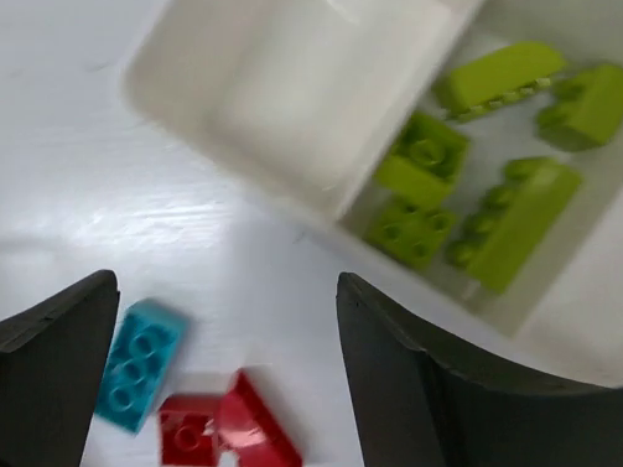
Prompt: The lime green lego at column 518, row 212, length end to end?
Response: 6.2 cm

Prompt: Which is closer: the lime green lego at column 518, row 212, the small red lego at column 190, row 440?
Response: the lime green lego

Prompt: I need the width of the lime green lego at column 518, row 212.
Response: 3.2 cm

Prompt: i wonder if the small red lego at column 190, row 440 is wider than 1 cm
Response: yes

